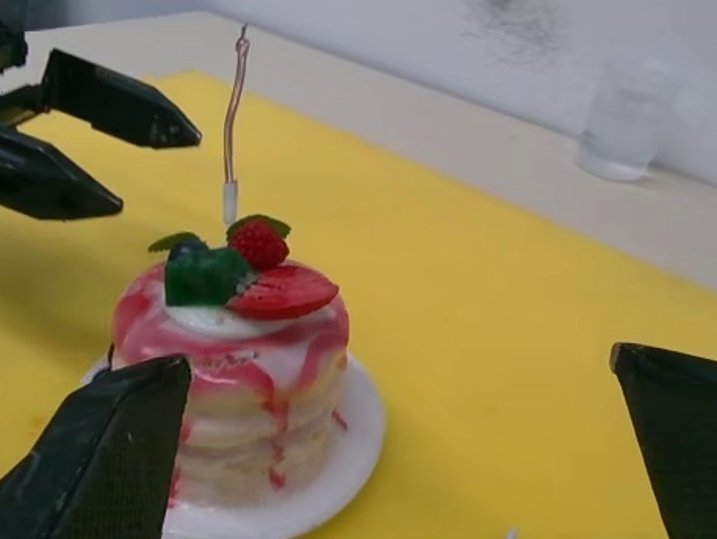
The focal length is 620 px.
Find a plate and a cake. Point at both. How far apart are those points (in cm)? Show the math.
Plate: pixel (194, 527), depth ≈ 20.1 cm
Cake: pixel (257, 323), depth ≈ 18.7 cm
Gap across the image ≈ 7.1 cm
Depth gap = 20.1 - 18.7 = 1.4 cm
Total distance = √(gap across the image² + depth gap²) = √(7.1² + 1.4²) = 7.2 cm
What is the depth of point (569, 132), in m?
0.66
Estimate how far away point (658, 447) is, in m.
0.09
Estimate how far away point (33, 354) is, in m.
0.27
